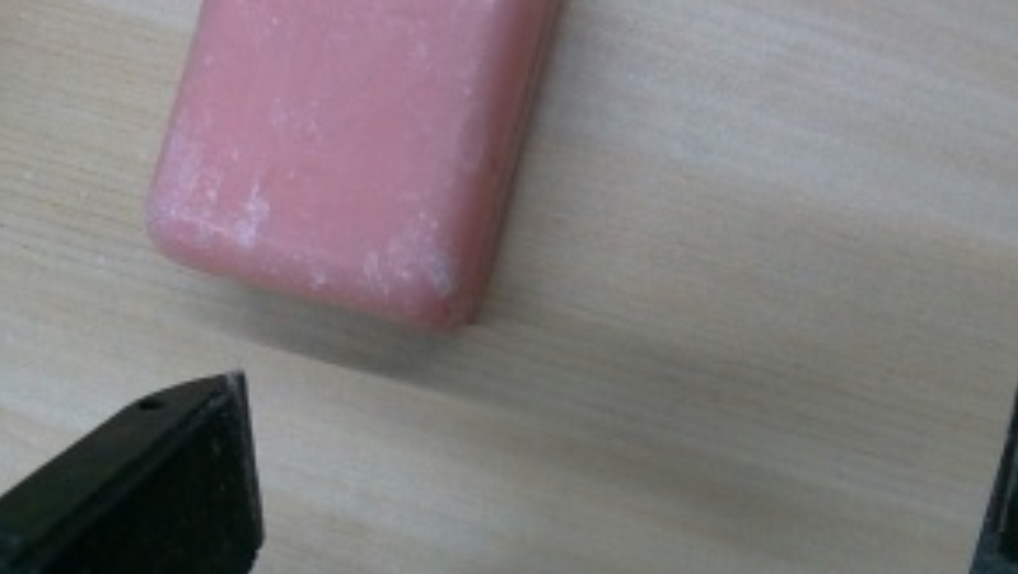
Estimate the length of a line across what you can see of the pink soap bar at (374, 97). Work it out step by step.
Physical span ≈ 5.3 cm
Endpoints: (191, 50), (519, 135)
Span in pixels = √((519 - 191)² + (135 - 50)²) = 339 px
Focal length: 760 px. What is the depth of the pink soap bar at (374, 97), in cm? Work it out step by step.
Depth = focal length × physical span / span in pixels = 760 × 5.3 / 339 = 11.9 cm
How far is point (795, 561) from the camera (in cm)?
13.8
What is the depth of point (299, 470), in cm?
14.6
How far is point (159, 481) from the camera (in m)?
0.071
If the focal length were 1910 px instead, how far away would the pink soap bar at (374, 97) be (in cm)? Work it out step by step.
Depth = focal length × physical span / span in pixels = 1910 × 5.3 / 339 = 29.9 cm
